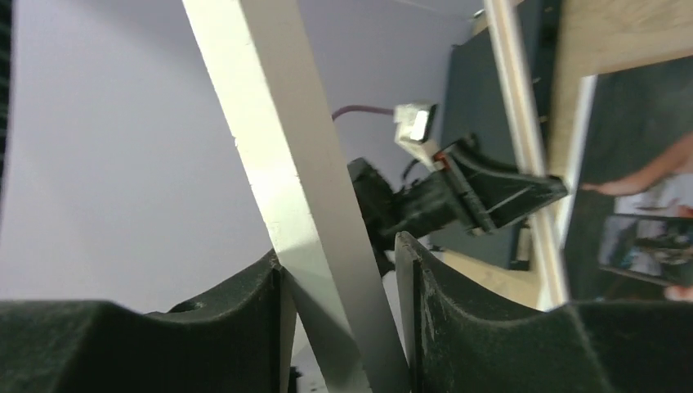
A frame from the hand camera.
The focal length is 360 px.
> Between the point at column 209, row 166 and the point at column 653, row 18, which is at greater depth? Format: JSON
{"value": "point at column 209, row 166"}
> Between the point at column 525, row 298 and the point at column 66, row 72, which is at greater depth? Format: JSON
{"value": "point at column 66, row 72"}
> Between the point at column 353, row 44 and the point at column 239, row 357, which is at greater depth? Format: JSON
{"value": "point at column 353, row 44"}
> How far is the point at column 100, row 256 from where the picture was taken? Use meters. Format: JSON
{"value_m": 0.718}
